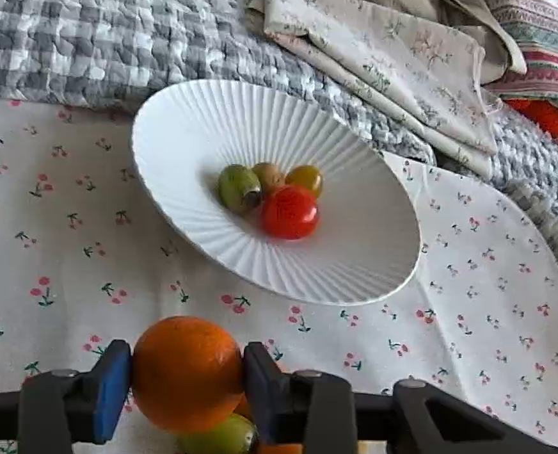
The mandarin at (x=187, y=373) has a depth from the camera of 131 millimetres.
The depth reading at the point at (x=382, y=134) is 453 millimetres.
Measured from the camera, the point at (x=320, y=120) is 403 millimetres away.
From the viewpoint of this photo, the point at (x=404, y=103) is 483 millimetres away.
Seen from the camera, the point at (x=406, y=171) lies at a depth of 444 millimetres.
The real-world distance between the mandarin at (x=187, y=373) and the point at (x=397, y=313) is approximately 235 millimetres.
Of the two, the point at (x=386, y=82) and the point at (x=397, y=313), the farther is the point at (x=386, y=82).
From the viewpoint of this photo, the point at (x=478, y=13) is 625 millimetres away.
